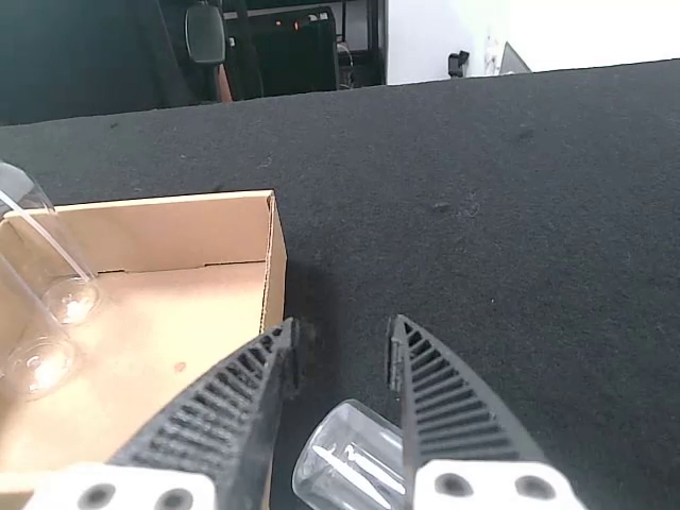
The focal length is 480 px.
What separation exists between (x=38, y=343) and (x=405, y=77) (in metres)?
1.692

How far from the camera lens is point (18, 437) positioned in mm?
228

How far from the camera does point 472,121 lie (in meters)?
0.378

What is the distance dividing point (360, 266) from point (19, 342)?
18.9 cm

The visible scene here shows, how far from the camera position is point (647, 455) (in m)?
0.196

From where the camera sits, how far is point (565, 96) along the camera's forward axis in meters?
0.391

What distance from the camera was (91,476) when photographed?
0.075 metres

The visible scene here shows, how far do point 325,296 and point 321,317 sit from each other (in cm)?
1.4

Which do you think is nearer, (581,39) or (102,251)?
(102,251)

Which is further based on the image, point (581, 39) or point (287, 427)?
point (581, 39)

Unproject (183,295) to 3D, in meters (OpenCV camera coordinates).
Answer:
(-0.087, 0.027, 0.279)

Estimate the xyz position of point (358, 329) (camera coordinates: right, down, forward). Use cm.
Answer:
(1.3, 4.2, 25.2)

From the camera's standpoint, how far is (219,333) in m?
0.258

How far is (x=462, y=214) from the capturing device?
1.003ft

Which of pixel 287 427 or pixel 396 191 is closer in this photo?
pixel 287 427

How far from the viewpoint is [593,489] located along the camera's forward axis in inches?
7.45

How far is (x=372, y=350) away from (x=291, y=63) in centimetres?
150.4

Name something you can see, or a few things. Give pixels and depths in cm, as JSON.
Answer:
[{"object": "plain white wall", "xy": [436, 37], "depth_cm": 158.9}]
